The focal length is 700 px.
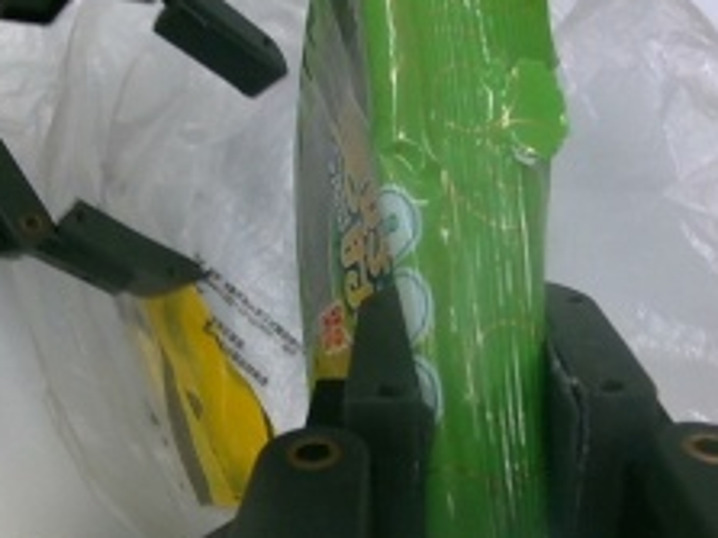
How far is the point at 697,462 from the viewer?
0.07 metres

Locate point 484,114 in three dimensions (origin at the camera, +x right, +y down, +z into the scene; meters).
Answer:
(0.015, -0.019, 0.084)

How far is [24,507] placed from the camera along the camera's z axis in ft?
0.94

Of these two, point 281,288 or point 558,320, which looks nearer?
point 558,320

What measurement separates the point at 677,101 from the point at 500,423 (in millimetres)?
267

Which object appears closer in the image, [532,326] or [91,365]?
[532,326]

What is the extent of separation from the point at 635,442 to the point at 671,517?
12 millimetres

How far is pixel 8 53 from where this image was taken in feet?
1.17

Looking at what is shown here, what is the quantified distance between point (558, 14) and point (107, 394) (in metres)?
0.26

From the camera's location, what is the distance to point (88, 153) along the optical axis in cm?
33.1

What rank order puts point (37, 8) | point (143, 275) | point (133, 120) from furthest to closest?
point (133, 120)
point (37, 8)
point (143, 275)

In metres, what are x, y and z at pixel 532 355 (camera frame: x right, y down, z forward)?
(0.021, 0.011, 0.084)

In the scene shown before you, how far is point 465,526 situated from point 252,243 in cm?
23.4

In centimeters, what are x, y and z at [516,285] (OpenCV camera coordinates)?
(1.9, 0.2, 8.4)

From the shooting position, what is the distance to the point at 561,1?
322 millimetres

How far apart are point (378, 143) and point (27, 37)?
0.34 metres

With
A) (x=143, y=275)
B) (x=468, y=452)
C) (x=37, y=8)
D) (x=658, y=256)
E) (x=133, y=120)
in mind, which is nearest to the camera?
(x=468, y=452)

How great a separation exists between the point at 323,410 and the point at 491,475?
0.072ft

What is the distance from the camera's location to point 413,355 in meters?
0.08

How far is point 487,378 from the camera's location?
8.3cm

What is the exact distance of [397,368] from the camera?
0.08 meters

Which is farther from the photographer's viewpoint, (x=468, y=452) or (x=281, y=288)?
(x=281, y=288)

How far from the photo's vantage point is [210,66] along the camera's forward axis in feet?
0.81
